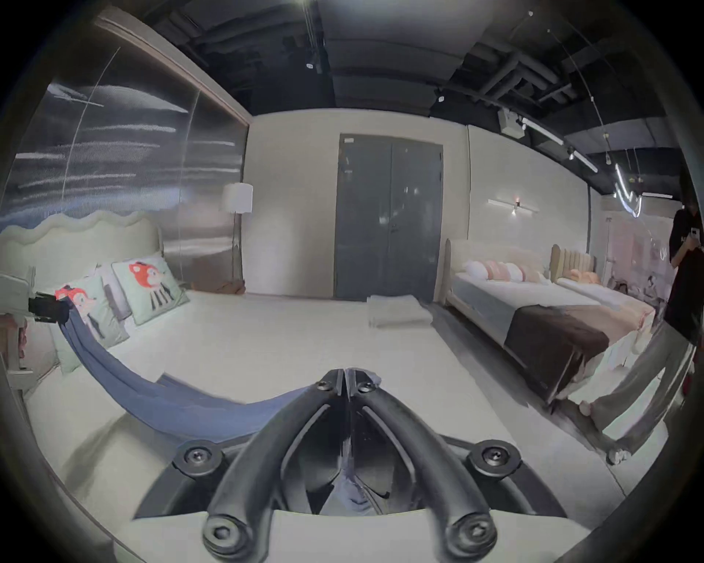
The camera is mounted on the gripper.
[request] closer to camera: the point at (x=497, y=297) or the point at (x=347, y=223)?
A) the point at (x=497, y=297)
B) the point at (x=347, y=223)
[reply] A)
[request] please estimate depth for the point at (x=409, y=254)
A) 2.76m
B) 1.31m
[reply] A)
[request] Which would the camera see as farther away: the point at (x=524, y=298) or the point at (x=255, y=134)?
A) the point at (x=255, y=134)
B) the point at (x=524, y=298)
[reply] A)
